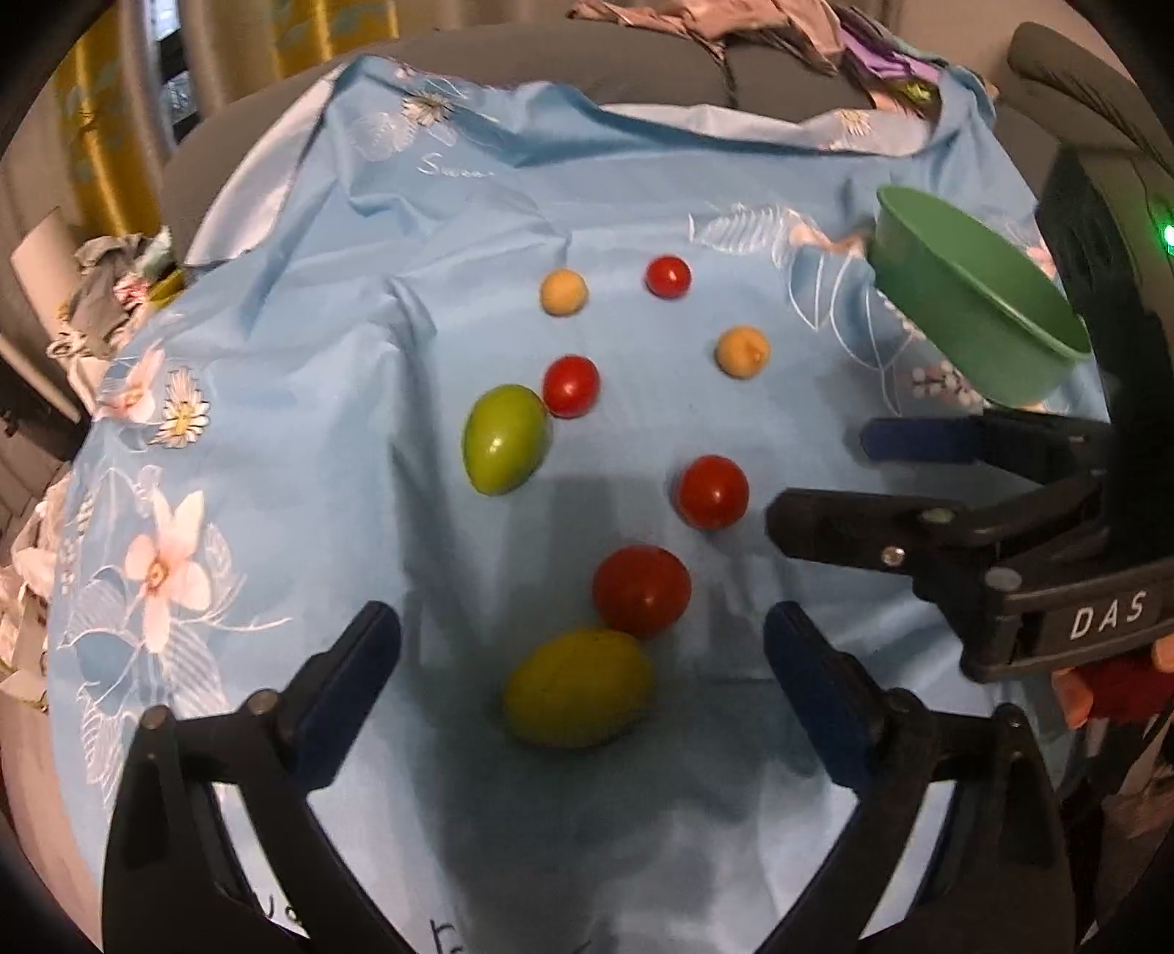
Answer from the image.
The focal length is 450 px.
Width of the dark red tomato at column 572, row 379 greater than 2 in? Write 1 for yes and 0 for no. 0
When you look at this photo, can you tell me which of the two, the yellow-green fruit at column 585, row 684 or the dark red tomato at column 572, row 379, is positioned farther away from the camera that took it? the dark red tomato
